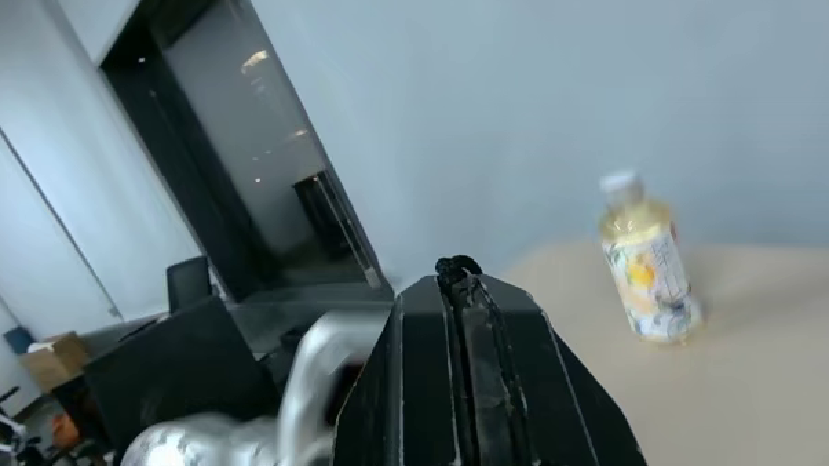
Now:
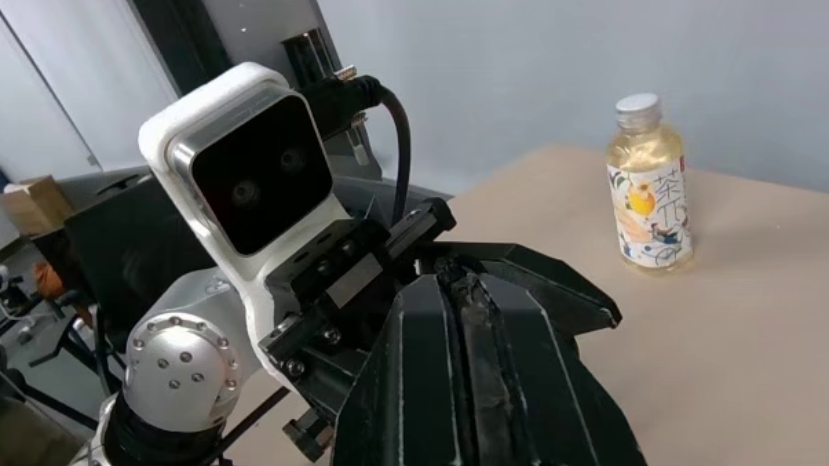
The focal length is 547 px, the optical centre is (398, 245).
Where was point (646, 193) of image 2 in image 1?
[644, 266]
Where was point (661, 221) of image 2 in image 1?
[665, 292]
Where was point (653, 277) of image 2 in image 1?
[668, 352]
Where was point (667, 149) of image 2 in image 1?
[655, 219]
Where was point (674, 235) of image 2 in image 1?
[681, 306]
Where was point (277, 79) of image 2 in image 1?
moved
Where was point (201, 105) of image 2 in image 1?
moved
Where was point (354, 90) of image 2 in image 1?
moved
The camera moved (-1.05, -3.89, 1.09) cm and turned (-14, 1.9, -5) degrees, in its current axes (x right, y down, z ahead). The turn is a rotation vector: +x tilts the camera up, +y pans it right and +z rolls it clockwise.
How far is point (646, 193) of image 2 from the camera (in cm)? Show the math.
In image 1: (644, 266)
Lens distortion: small
With the camera's turn undone = (644, 266) rotated by (14, -1.9, 5) degrees = (629, 152)
Shift in y = 152 - 193 = -41 px
Pixels from centre = 152 - 245 = -93 px
Depth = (focal length × move down - pixels from centre × move ahead) / shift = (547 × (-3.89) - (-93) × 1.09) / (-41) = (-2127.83 - (-101.37)) / (-41) = -2026.46 / (-41) = 49.4 cm
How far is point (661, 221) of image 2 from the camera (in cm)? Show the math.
In image 1: (665, 292)
Lens distortion: small
With the camera's turn undone = (665, 292) rotated by (14, -1.9, 5) degrees = (645, 180)
Shift in y = 180 - 221 = -41 px
Pixels from centre = 180 - 245 = -65 px
Depth = (focal length × move down - pixels from centre × move ahead) / shift = (547 × (-3.89) - (-65) × 1.09) / (-41) = (-2127.83 - (-70.85)) / (-41) = -2056.98 / (-41) = 50.2 cm
